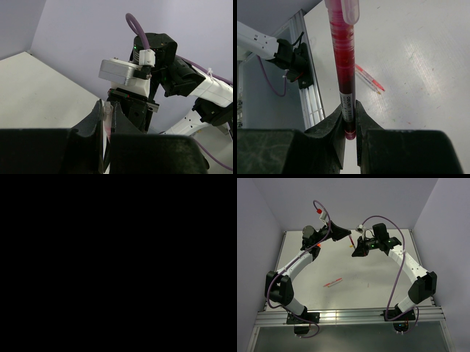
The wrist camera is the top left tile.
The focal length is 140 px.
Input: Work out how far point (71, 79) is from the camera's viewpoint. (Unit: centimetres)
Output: 82.7 cm
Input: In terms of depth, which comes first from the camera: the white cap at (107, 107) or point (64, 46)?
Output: the white cap at (107, 107)
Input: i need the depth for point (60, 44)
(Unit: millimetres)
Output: 735 mm
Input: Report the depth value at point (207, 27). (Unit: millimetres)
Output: 610 mm
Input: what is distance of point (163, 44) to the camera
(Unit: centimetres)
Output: 22.2 cm
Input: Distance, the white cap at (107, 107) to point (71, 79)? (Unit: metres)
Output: 0.749 m
